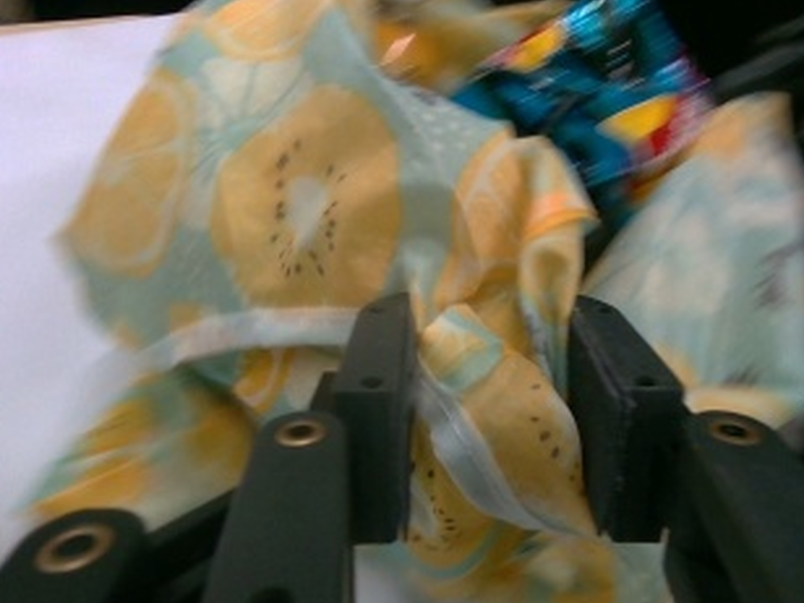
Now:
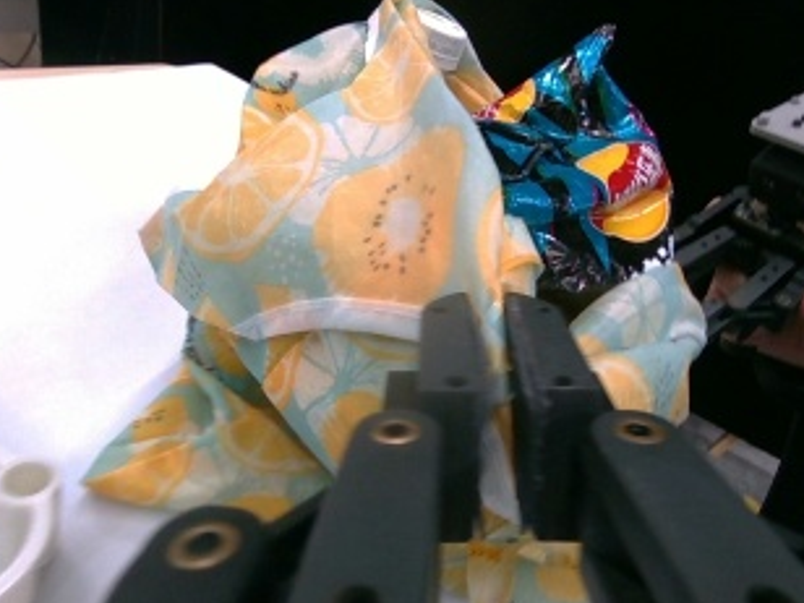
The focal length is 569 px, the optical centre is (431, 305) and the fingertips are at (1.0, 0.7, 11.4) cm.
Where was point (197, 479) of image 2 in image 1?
[156, 495]
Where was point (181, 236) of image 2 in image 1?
[80, 251]
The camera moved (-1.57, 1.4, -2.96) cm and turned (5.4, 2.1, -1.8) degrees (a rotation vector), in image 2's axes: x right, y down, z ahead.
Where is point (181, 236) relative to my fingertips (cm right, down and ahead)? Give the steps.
In image 1: (80, 251)
Lens distortion: small
With the camera's turn undone = (80, 251) rotated by (-5.4, -2.1, 1.8) degrees = (54, 293)
Shift in x = 54 − 181 = -127 px
Pixels from centre = 54 − 431 = -377 px
Depth = (focal length × move right − pixels from centre × move ahead) / shift = (569 × (-1.57) − (-377) × (-2.96)) / (-127) = (-893.33 − 1115.92) / (-127) = -2009.25 / (-127) = 15.8 cm
Right of the camera = (x − centre x) × depth / focal length = (181 − 431) × 15.8 / 569 = -6.9 cm
Down from the camera = (y − centre y) × depth / focal length = (236 − 305) × 15.8 / 569 = -1.9 cm
Offset = (right, down, depth) − fingertips = (-6.9, -1.9, 15.8) − (1.0, 0.7, 11.4) = (-7.9, -2.6, 4.4) cm
Between the fingers? no
